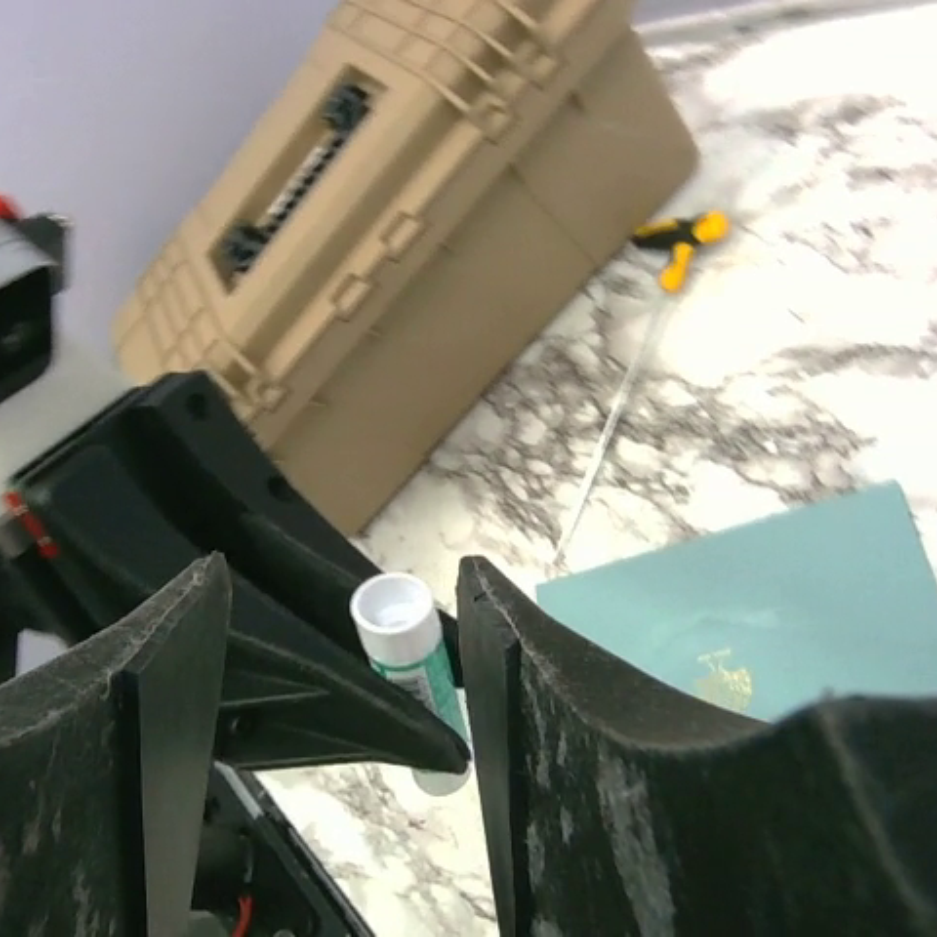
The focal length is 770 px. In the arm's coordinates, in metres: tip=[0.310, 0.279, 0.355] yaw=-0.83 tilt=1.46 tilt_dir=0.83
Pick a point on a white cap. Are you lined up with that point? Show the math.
White cap: pixel (405, 647)
Where the gripper would land, going straight down: (838, 789)
Gap right in the picture ≈ -0.015 m
Gap up in the picture ≈ -0.002 m
Picture right, in the arm's axes = (cos(yaw), sin(yaw)) = (cos(-0.83), sin(-0.83)) = (0.675, -0.738)
Picture up, in the arm's axes = (-sin(yaw), cos(yaw)) = (0.738, 0.675)
Move = gap right × picture right + gap up × picture up = -0.015 × (0.675, -0.738) + (-0.002) × (0.738, 0.675) = (-0.012, 0.010) m
Goal = tip + move = (0.310, 0.279) + (-0.012, 0.010) = (0.298, 0.289) m
Length of the move = √((-0.012)² + 0.010²) = 0.016 m
Lined up (within 0.02 m)? 0.016 < 0.02, so yes
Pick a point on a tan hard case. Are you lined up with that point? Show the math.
Tan hard case: pixel (405, 256)
Where the gripper would land, going straight down: (838, 789)
Gap right in the picture ≈ -0.111 m
Gap up in the picture ≈ 0.309 m
Picture right, in the arm's axes = (cos(yaw), sin(yaw)) = (cos(-0.83), sin(-0.83)) = (0.675, -0.738)
Picture up, in the arm's axes = (-sin(yaw), cos(yaw)) = (0.738, 0.675)
Move = gap right × picture right + gap up × picture up = -0.111 × (0.675, -0.738) + 0.309 × (0.738, 0.675) = (0.153, 0.290) m
Goal = tip + move = (0.310, 0.279) + (0.153, 0.290) = (0.463, 0.569) m
Length of the move = √(0.153² + 0.290²) = 0.328 m
Lined up (within 0.02 m)? 0.328 ≥ 0.02, so no
